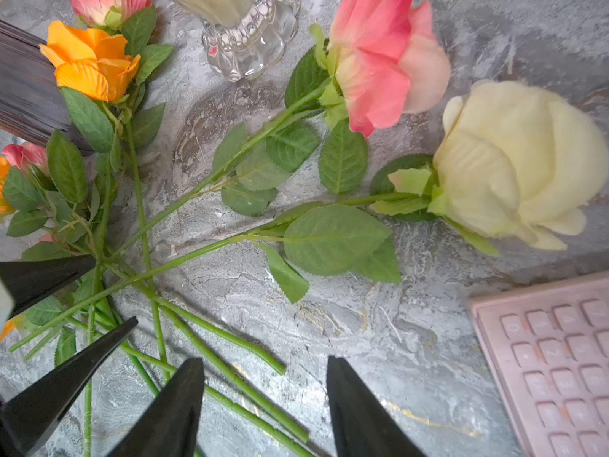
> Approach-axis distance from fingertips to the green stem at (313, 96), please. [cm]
13.4 cm
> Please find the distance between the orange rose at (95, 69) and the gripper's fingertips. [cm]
26.1 cm
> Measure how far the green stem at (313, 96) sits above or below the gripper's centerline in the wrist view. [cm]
up by 8.3 cm
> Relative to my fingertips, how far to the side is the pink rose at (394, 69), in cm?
right by 6.6 cm
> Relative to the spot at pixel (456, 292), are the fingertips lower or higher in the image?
lower
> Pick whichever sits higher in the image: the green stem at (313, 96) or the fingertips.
the green stem at (313, 96)
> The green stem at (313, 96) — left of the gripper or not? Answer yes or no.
no
